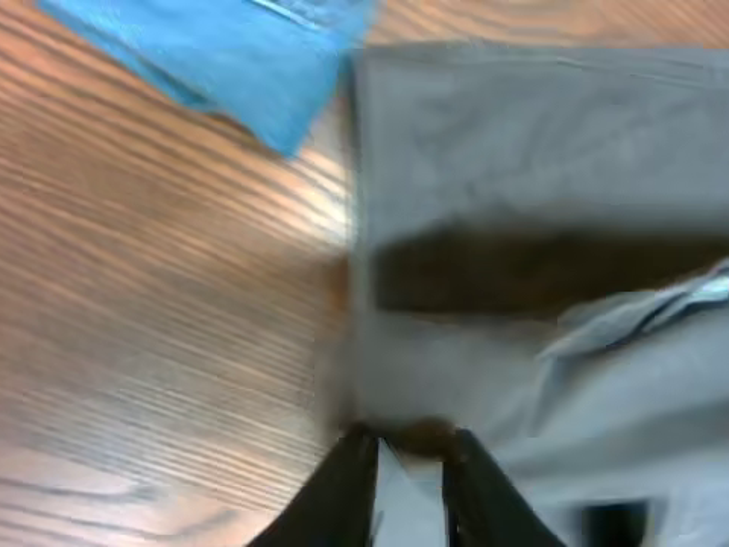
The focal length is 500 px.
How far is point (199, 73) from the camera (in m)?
0.17
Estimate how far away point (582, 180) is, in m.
0.24
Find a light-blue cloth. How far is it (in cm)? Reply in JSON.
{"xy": [245, 58], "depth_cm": 17.4}
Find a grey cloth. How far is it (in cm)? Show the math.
Pixel: (649, 190)
Opposite edges: (614, 50), (614, 499)
Apparent span = 499 - 50 = 449 px
Real span ~ 22.3 cm
Distance from the camera = focal length * real span / apparent span = 500 * 22.3 / 449 = 24.8 cm
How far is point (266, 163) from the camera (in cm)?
20.7
